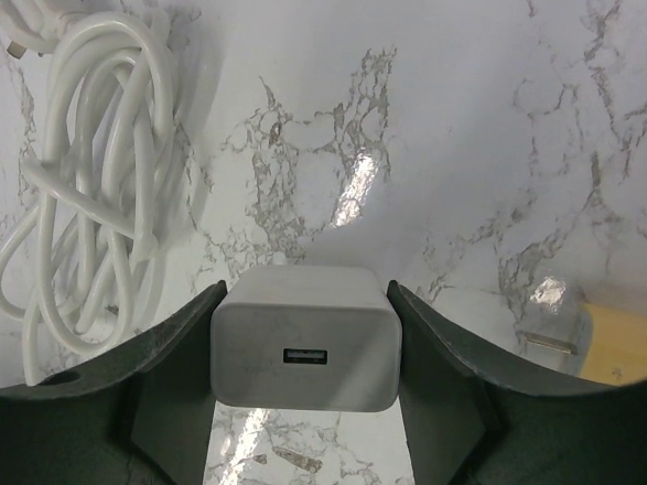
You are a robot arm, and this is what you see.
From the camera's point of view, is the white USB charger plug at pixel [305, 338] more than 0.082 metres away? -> Yes.
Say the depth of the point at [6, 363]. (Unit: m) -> Roughly 0.288 metres.
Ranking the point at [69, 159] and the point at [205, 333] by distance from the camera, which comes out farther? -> The point at [69, 159] is the farther one.
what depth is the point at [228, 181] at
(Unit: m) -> Approximately 0.194 metres.
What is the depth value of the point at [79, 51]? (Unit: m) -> Close to 0.165 metres.
